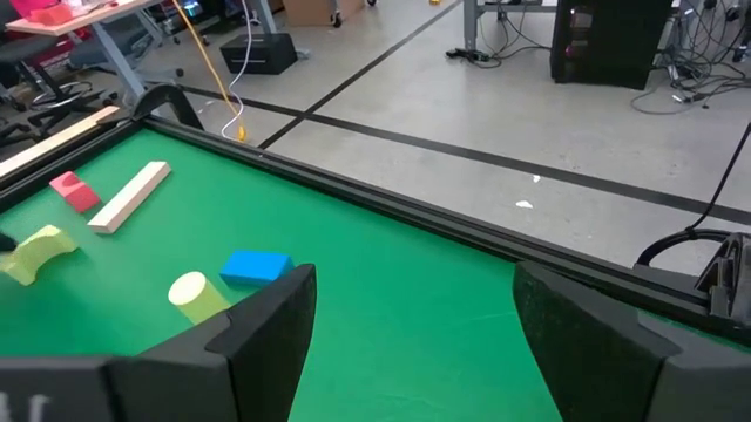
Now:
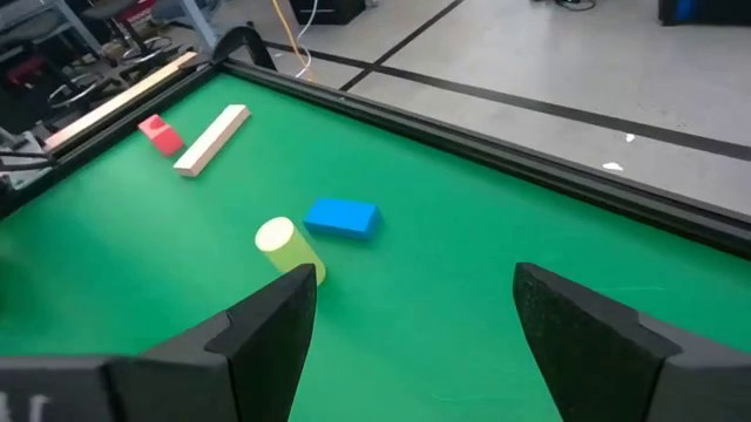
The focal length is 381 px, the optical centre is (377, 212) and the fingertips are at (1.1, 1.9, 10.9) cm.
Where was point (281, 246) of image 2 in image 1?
[192, 300]
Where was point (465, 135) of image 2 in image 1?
[378, 193]
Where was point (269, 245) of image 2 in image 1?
[181, 299]
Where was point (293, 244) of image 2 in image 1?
[205, 297]
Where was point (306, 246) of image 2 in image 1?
[219, 298]
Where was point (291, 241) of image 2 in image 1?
[202, 295]
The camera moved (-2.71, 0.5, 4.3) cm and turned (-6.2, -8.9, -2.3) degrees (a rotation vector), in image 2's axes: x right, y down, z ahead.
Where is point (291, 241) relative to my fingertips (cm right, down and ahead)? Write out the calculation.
Same point in image 1: (202, 295)
Lens distortion: small
Corrected for the turn = (202, 295) rotated by (6.2, 8.9, 2.3) degrees = (269, 244)
Disparity in x = 269 - 291 = -22 px
Pixels from centre = 269 - 377 = -108 px
Depth = (focal length * move right - pixels from centre * move ahead) / disparity = (381 * (-2.71) - (-108) * 4.3) / (-22) = (-1032.51 - (-464.4)) / (-22) = -568.11 / (-22) = 25.8 cm
Right of the camera = (x - centre x) * depth / focal length = (291 - 377) * 25.8 / 381 = -5.8 cm
Down from the camera = (y - centre y) * depth / focal length = (241 - 212) * 25.8 / 381 = 2.0 cm
From the fingertips = (right, down, depth) - fingertips = (-5.8, 2.0, 25.8) - (1.1, 1.9, 10.9) = (-6.9, 0.1, 14.9) cm
Would closing now pinch that exact spot? no
